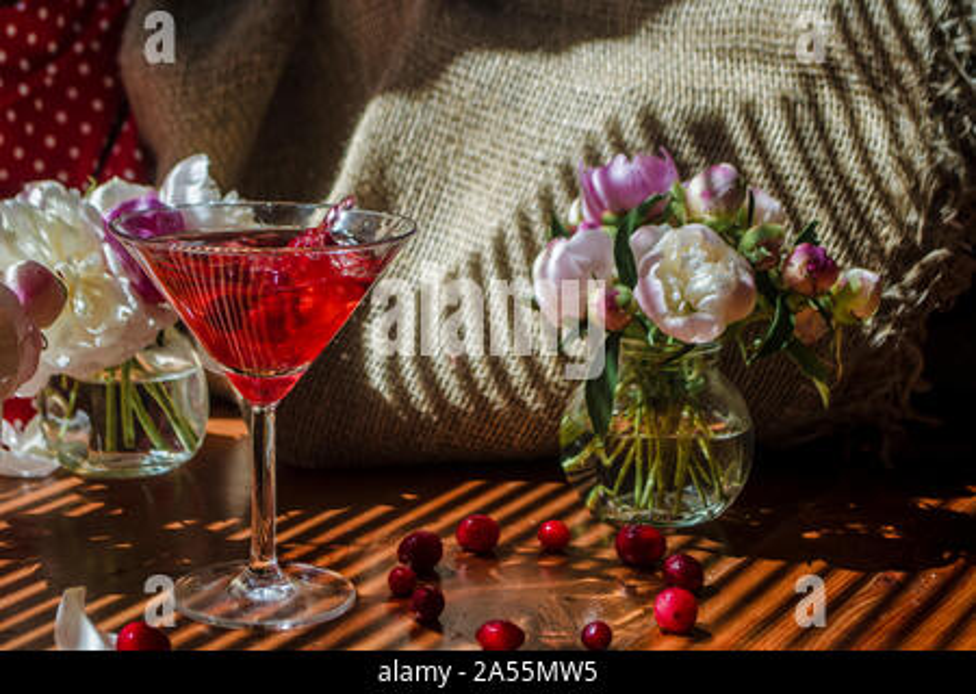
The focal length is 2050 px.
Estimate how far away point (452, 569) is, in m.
0.828
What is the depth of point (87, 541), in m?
0.849
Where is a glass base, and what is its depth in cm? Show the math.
Pixel: (263, 597)
Endpoints: (176, 597), (354, 597)
Size in pixels = 354 - 176 = 178 px
Real size ≈ 6.9 cm
Distance = focal length · real size / size in pixels = 2050 · 6.9 / 178 = 79.5 cm
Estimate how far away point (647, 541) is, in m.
0.824
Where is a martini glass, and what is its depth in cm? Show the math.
Pixel: (263, 354)
Endpoints: (263, 202), (263, 627)
Size in pixels = 627 - 202 = 425 px
Real size ≈ 16.2 cm
Distance = focal length · real size / size in pixels = 2050 · 16.2 / 425 = 78.1 cm
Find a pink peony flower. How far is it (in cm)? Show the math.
Pixel: (690, 280)
Endpoints: (636, 233), (740, 319)
Size in pixels = √((740 - 636)² + (319 - 233)²) = 135 px
Real size ≈ 5.3 cm
Distance = focal length · real size / size in pixels = 2050 · 5.3 / 135 = 80.5 cm
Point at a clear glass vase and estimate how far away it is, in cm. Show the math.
Pixel: (662, 441)
Endpoints: (586, 499), (732, 384)
Size in pixels = √((732 - 586)² + (499 - 384)²) = 186 px
Real size ≈ 7.7 cm
Distance = focal length · real size / size in pixels = 2050 · 7.7 / 186 = 84.9 cm
